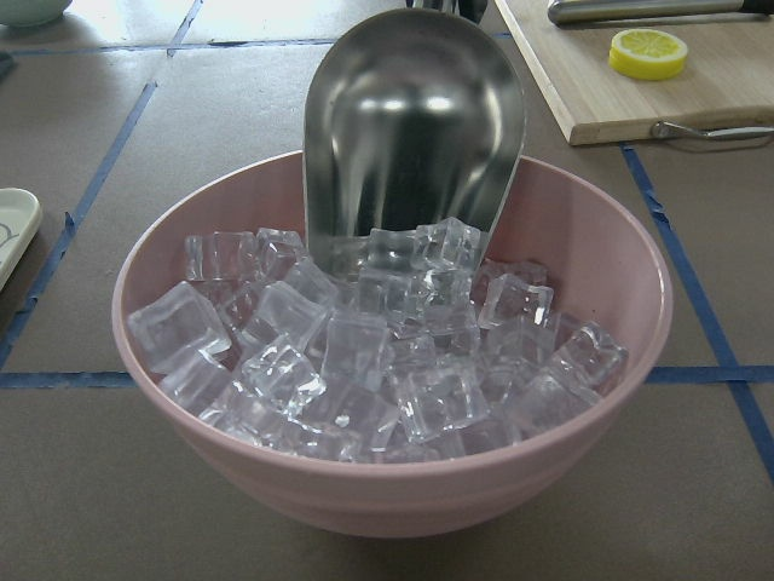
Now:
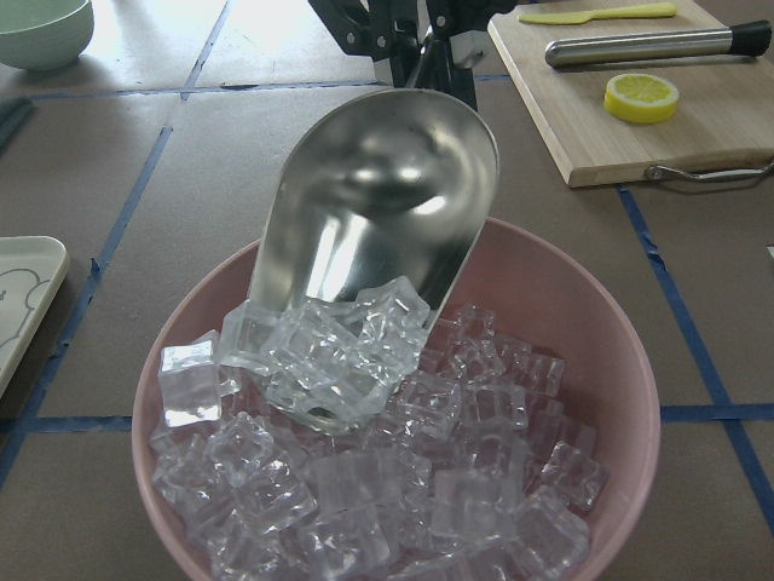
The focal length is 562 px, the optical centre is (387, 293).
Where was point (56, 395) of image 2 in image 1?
[22, 350]
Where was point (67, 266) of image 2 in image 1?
[39, 220]
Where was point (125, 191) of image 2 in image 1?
[104, 146]
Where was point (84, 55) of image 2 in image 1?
[68, 12]
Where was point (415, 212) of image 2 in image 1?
moved
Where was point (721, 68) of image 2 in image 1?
[732, 26]
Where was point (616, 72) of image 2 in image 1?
[621, 29]
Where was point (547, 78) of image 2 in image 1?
[549, 34]
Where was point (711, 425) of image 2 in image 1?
[716, 387]
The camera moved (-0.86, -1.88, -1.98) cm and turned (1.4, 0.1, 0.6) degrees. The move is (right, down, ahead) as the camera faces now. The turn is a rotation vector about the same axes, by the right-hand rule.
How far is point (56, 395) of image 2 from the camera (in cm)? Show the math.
Same point in image 1: (22, 350)
Lens distortion: small
Corrected for the turn = (22, 350) rotated by (-1.4, -0.1, -0.6) degrees = (20, 368)
Disparity in x = 20 - 56 = -36 px
Pixels from centre = 20 - 387 = -367 px
Depth = (focal length × move right - pixels from centre × move ahead) / disparity = (562 × (-0.86) - (-367) × (-1.98)) / (-36) = (-483.32 - 726.66) / (-36) = -1209.98 / (-36) = 33.6 cm
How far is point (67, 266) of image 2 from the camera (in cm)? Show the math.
Same point in image 1: (39, 220)
Lens distortion: small
Corrected for the turn = (39, 220) rotated by (-1.4, -0.1, -0.6) degrees = (38, 237)
Disparity in x = 38 - 67 = -29 px
Pixels from centre = 38 - 387 = -349 px
Depth = (focal length × move right - pixels from centre × move ahead) / disparity = (562 × (-0.86) - (-349) × (-1.98)) / (-29) = (-483.32 - 691.02) / (-29) = -1174.34 / (-29) = 40.5 cm
